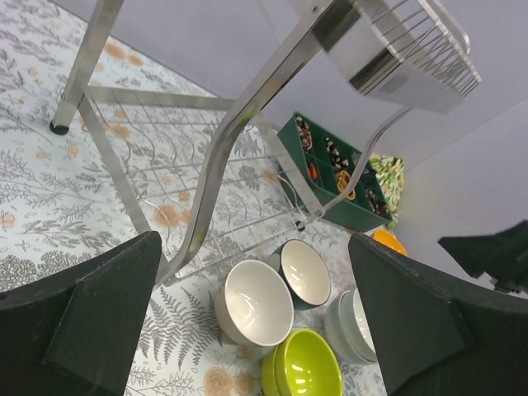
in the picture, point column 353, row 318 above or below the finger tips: below
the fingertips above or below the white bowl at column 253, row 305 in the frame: above
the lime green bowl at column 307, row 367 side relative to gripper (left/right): right
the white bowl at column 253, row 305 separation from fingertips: 36.1 centimetres
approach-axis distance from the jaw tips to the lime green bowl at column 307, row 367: 2.9 centimetres
